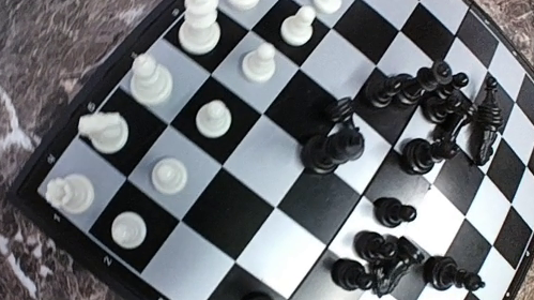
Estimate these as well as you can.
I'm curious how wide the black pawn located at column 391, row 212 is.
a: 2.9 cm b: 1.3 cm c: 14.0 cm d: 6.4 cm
b: 1.3 cm
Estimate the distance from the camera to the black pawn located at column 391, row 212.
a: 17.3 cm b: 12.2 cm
a: 17.3 cm
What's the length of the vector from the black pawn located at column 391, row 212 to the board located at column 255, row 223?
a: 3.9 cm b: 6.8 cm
b: 6.8 cm
